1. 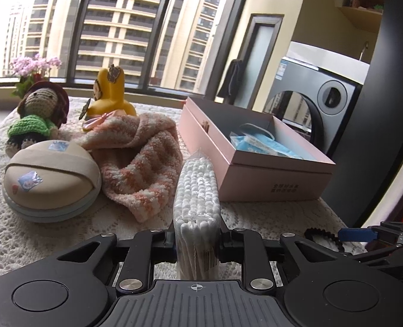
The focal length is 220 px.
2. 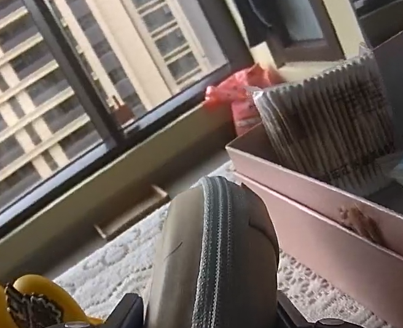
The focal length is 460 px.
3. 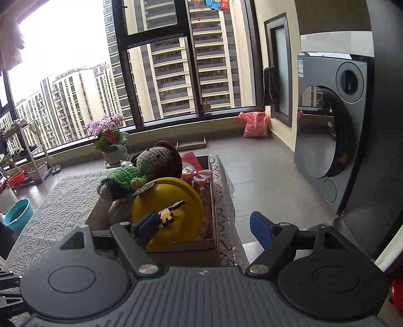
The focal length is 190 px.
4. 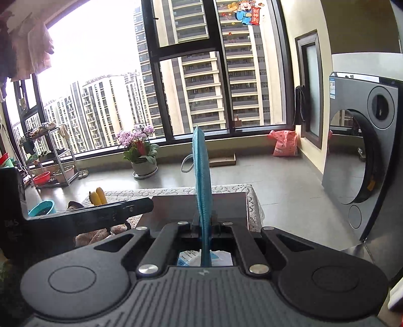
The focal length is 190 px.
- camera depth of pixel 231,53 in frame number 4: 1591 mm
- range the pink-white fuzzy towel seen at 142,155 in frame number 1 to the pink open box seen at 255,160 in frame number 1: 121 mm
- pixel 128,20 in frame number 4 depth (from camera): 1416 mm
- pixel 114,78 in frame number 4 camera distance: 1789 mm
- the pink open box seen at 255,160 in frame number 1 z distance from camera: 240 mm
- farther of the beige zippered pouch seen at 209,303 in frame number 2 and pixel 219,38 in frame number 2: pixel 219,38 in frame number 2
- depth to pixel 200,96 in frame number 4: 1838 mm
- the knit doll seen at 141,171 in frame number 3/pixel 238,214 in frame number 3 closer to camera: the knit doll seen at 141,171 in frame number 3
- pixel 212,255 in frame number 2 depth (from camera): 120 mm
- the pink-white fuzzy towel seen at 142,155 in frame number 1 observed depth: 226 mm
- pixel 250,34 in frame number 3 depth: 1515 mm
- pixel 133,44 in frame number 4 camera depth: 1579 mm
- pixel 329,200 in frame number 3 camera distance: 893 mm
